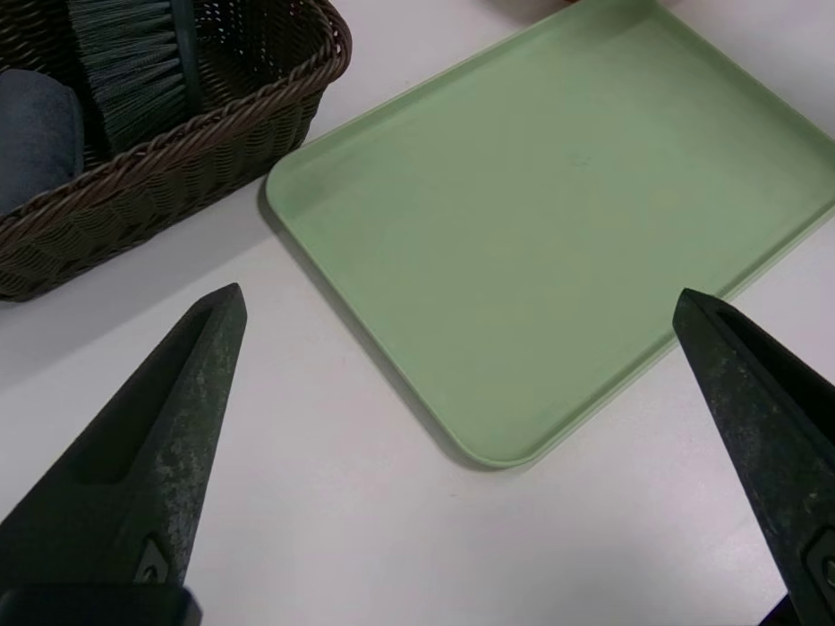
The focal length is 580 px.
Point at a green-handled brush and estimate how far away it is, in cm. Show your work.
Location: (134, 32)
Opposite edges: (87, 77), (195, 49)
Size in pixels = √((195 − 87)² + (77 − 49)²) = 112 px
Real size ≈ 6.8 cm
Distance from the camera = focal length × real size ÷ size in pixels = 580 × 6.8 ÷ 112 = 35.2 cm
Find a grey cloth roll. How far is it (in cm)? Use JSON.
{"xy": [35, 137], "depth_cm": 35.3}
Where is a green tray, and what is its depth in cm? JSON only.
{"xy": [592, 175], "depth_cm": 42.8}
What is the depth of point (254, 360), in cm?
36.4
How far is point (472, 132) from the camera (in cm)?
44.2
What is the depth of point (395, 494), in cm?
33.2
